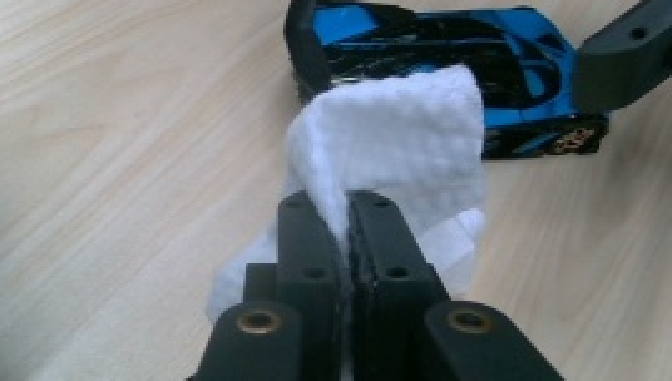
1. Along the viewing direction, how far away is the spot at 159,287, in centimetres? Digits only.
16.1
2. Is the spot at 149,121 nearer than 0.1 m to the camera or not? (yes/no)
No.
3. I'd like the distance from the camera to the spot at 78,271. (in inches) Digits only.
6.1
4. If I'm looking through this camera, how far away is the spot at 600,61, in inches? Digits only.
4.5
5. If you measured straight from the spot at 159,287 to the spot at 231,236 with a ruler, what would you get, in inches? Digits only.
1.1
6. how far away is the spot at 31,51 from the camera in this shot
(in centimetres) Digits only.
19.2
